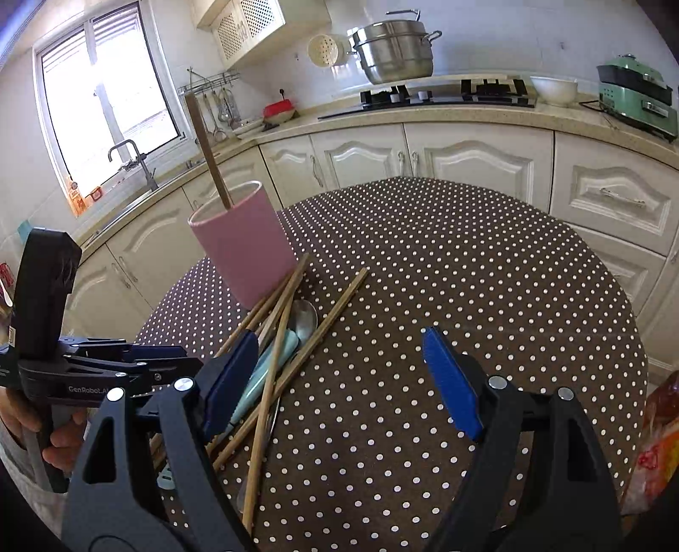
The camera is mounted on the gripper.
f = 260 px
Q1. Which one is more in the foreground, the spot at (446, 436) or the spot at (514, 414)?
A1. spot at (514, 414)

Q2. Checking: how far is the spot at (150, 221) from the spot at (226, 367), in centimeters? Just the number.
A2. 111.5

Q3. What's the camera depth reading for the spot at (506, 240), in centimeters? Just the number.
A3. 23.2

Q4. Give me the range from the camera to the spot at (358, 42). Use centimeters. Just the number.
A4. 69.5

